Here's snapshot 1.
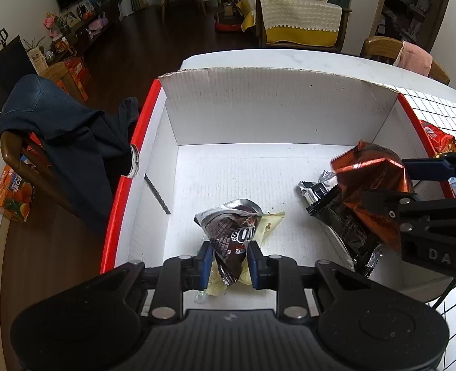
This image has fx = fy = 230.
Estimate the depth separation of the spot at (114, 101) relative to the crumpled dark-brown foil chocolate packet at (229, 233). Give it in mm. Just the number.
1386
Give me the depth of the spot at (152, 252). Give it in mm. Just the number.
189
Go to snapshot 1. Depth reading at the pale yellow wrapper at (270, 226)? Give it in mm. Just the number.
192
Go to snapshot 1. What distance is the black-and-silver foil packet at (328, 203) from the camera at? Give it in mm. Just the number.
198
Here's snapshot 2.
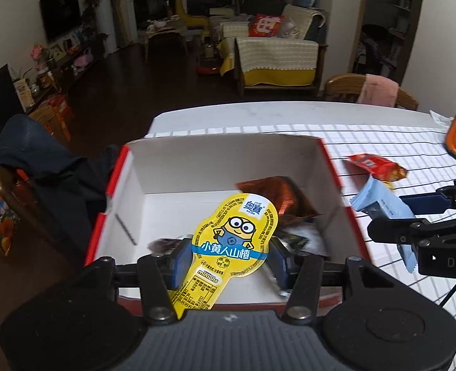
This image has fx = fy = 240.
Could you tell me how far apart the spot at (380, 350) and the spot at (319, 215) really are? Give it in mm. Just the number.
298
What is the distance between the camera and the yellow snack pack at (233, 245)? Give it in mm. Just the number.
154
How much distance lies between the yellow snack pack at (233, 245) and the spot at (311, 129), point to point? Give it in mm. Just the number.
437
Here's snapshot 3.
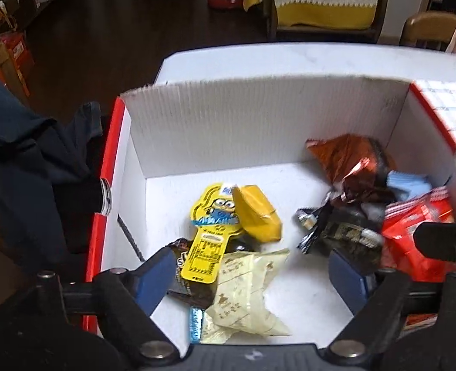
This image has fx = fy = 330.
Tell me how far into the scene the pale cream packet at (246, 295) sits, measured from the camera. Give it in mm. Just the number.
217
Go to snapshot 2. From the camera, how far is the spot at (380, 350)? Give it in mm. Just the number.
37
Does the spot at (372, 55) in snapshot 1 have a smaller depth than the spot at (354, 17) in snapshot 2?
Yes.
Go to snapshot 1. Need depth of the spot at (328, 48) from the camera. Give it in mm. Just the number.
1611
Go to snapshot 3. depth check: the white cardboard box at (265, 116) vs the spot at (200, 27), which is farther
spot at (200, 27)
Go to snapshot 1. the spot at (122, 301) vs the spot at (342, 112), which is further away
spot at (342, 112)
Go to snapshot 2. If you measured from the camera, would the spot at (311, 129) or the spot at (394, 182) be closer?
spot at (394, 182)
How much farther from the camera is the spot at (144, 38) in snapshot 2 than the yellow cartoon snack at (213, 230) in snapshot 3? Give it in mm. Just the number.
2327
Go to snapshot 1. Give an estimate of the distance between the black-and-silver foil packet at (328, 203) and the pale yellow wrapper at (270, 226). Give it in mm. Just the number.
62
